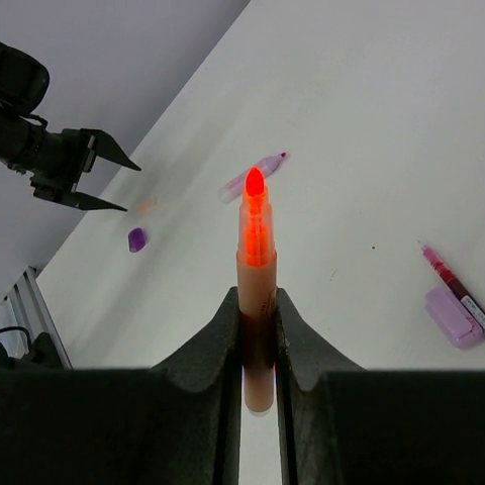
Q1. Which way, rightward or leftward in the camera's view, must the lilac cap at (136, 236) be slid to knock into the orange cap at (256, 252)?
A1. rightward

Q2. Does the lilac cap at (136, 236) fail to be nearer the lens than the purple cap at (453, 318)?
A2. yes

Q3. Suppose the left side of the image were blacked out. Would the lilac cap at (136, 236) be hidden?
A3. yes

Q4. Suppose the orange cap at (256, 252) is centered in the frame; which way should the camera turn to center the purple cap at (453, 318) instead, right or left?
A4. right

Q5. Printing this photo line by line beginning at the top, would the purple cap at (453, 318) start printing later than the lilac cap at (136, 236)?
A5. yes

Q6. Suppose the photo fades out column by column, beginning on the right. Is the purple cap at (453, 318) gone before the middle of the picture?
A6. yes

